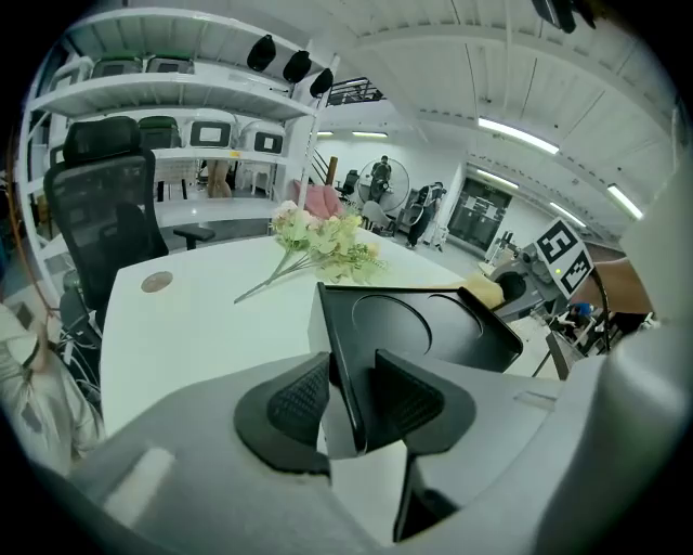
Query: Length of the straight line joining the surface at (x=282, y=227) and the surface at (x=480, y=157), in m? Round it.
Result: 5.47 m
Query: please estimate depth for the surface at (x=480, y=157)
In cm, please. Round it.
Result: 310 cm
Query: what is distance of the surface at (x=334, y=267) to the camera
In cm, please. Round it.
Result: 34 cm
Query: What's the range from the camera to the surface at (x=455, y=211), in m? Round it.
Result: 4.63 m
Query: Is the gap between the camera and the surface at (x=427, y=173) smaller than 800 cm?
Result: yes
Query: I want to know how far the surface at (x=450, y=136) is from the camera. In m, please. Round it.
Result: 2.74 m
